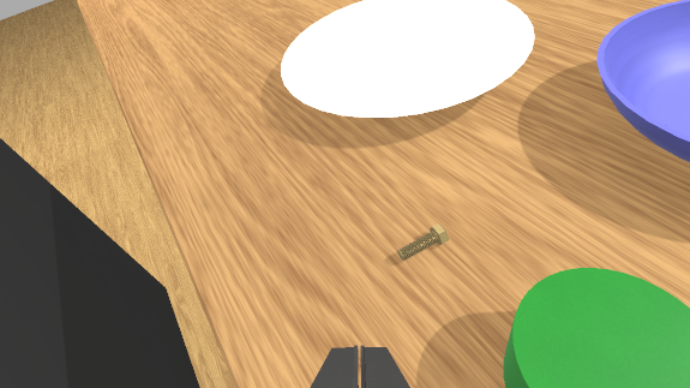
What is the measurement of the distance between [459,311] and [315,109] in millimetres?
180

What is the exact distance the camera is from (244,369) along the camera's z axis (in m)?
0.165

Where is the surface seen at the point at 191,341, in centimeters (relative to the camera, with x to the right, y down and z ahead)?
(-37.1, 35.8, 94.7)

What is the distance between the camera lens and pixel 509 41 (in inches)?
10.41

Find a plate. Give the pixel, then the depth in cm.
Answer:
[407, 53], 30.4 cm

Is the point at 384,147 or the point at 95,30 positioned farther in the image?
the point at 95,30

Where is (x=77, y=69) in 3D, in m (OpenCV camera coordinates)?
(-1.547, -0.725, 2.266)

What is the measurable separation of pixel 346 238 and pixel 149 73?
0.302 metres

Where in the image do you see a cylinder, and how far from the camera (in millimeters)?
(612, 347), 113 millimeters

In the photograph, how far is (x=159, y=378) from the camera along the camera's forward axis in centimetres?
70.4

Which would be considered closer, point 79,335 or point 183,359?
point 79,335

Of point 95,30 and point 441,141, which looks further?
point 95,30

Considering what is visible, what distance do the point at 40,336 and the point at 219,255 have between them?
0.422 m

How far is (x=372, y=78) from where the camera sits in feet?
0.951

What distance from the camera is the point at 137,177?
1.442 meters

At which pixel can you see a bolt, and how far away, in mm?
(424, 242), 181 mm

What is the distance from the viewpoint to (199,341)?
0.943 metres

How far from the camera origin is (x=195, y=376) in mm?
879

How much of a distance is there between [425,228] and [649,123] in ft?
0.354

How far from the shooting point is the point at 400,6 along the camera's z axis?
0.337 metres
